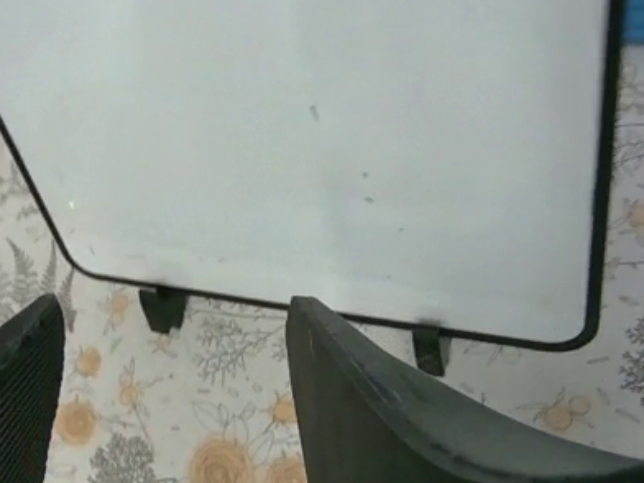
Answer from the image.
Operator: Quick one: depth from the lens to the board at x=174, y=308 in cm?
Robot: Approx. 42.5 centimeters.
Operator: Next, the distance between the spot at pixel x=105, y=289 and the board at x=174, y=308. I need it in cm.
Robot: Approx. 6.5 centimeters.
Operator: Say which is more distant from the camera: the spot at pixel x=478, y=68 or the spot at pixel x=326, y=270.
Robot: The spot at pixel x=326, y=270.
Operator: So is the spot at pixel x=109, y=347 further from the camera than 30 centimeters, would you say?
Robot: Yes.
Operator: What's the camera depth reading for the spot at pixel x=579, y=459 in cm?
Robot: Approx. 7.3 centimeters.
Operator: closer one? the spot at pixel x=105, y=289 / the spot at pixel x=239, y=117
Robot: The spot at pixel x=239, y=117.
